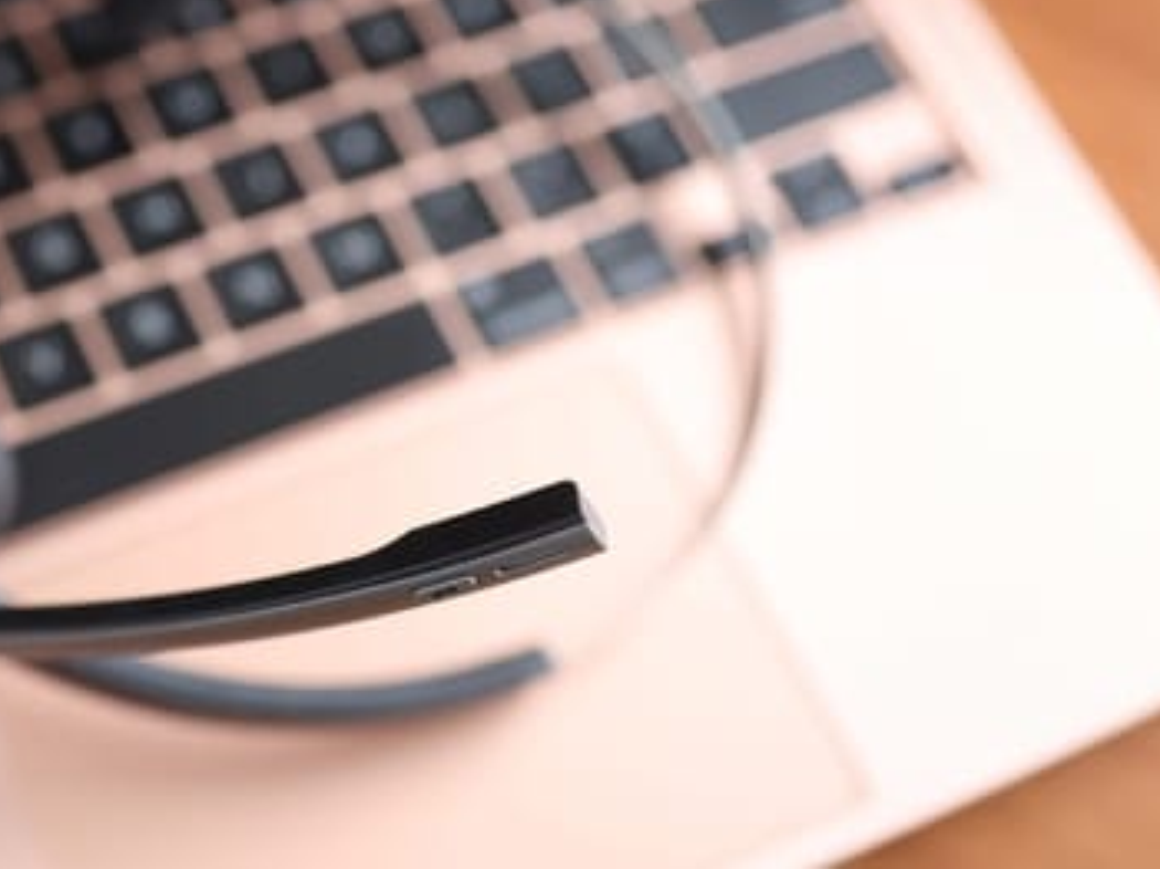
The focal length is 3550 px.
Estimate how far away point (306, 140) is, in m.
0.610
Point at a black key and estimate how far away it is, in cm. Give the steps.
Location: (227, 409)
Endpoints: (24, 489), (439, 333)
Size in pixels = √((439 − 24)² + (489 − 333)²) = 443 px
True size ≈ 7.3 cm
Depth = focal length × true size ÷ size in pixels = 3550 × 7.3 ÷ 443 = 58.5 cm
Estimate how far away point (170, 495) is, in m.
0.580
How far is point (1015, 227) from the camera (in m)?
0.605
